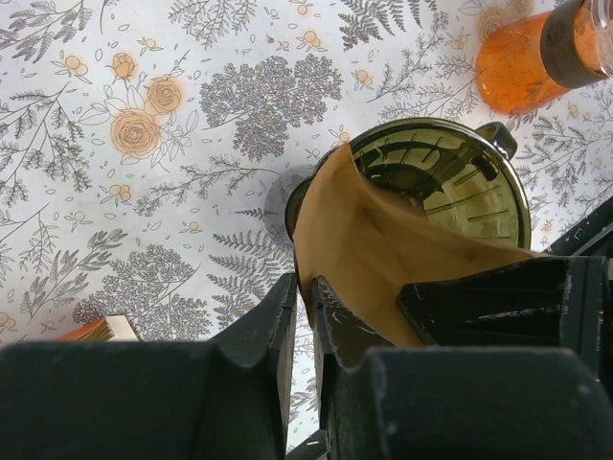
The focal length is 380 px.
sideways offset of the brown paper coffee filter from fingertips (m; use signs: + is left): -0.03
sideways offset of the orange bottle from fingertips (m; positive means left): -0.20
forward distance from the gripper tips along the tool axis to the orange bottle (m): 0.23
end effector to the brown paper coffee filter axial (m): 0.04
